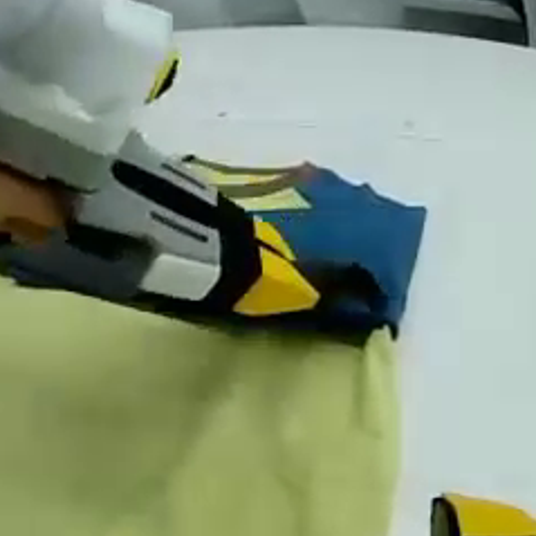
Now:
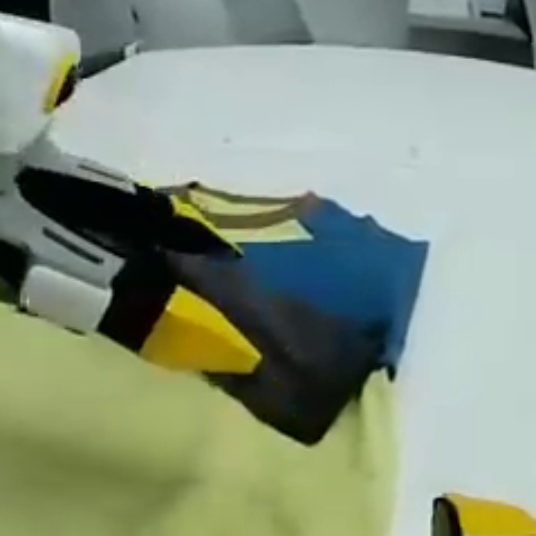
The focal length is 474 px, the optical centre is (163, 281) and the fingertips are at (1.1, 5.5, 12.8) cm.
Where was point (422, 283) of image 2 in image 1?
[421, 248]
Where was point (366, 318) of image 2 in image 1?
[366, 281]
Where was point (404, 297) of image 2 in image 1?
[403, 261]
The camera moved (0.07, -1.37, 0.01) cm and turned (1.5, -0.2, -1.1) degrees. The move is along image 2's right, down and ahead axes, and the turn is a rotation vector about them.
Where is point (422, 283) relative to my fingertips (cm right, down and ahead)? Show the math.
Match in image 1: (421, 248)
Lens distortion: too large to triangulate
Depth ~ 30.9 cm
Right of the camera ~ 18.9 cm
Down from the camera ~ 0.2 cm
From the fingertips = (right, down, depth) - fingertips = (18.9, 0.2, 30.9) - (1.1, 5.5, 12.8) = (17.8, -5.3, 18.1) cm
Is that point where the fingertips would close? no
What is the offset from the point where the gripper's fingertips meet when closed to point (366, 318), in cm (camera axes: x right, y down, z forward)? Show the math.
Match in image 1: (366, 281)
Lens distortion: too large to triangulate
Depth ~ 28.3 cm
Right of the camera ~ 13.0 cm
Down from the camera ~ 2.4 cm
From the fingertips = (right, down, depth) - fingertips = (13.0, 2.4, 28.3) - (1.1, 5.5, 12.8) = (11.9, -3.1, 15.5) cm
Is that point where the fingertips would close? no
